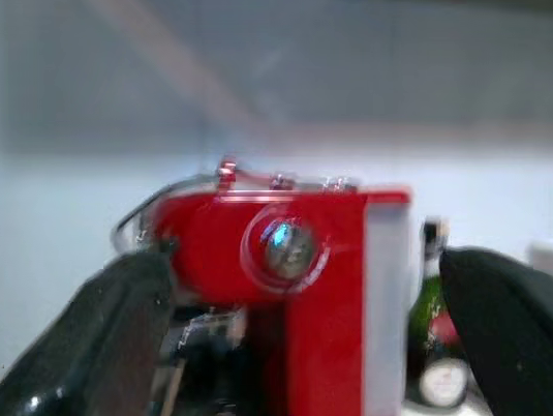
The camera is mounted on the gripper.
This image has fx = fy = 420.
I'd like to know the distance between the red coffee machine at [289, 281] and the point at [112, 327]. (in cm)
30.5 cm.
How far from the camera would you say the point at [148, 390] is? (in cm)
8.2 cm.
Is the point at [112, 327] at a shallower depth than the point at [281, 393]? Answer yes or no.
Yes.
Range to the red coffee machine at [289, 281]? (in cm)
36.3 cm.
